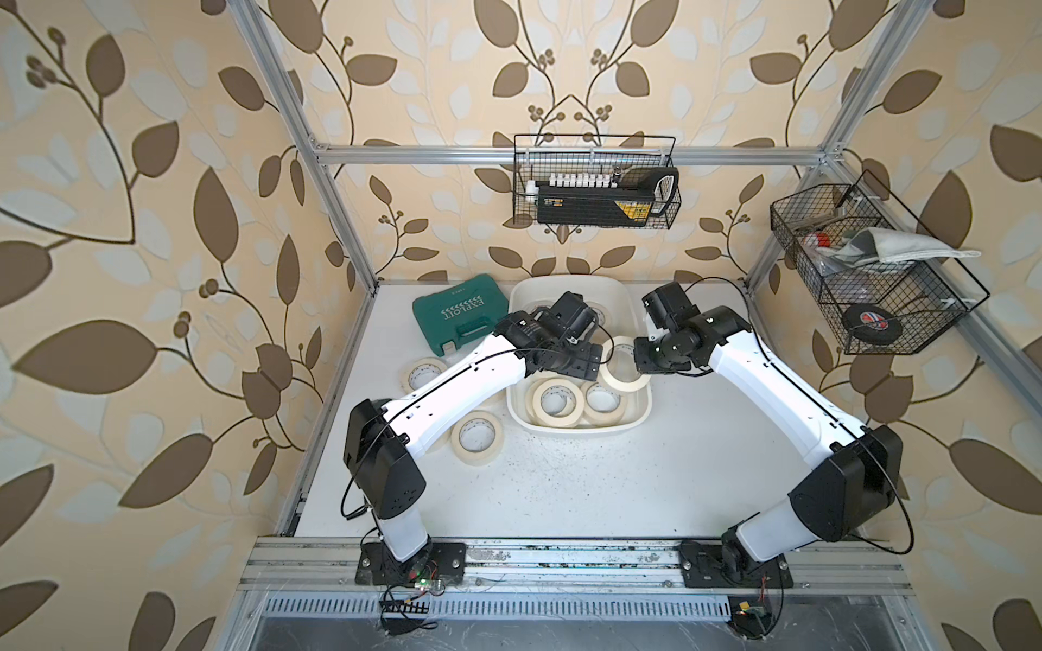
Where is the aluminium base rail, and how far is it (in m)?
(506, 577), 0.743 m
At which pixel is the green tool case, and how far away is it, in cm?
(450, 317), 108.5 cm
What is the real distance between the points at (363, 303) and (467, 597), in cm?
87.2
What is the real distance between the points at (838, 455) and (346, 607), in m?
0.812
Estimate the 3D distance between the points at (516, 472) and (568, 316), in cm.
45.1
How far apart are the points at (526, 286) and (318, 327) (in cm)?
54.2
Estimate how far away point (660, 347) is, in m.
0.685
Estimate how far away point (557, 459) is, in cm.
89.0
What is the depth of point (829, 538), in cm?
45.7
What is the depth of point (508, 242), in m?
1.146
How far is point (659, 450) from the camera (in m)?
0.910
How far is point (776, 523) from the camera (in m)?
0.563
